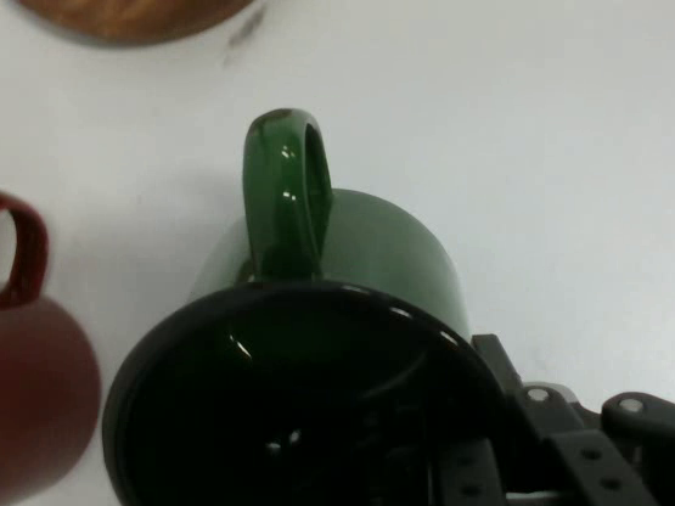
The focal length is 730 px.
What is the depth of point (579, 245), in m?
0.28
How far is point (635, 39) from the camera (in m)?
0.28
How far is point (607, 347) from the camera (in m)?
0.28
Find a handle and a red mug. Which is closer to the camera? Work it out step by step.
Handle: pixel (286, 183), depth ≈ 14.4 cm
Red mug: pixel (29, 371), depth ≈ 24.4 cm
Depths: 14.4 < 24.4
Closer: handle
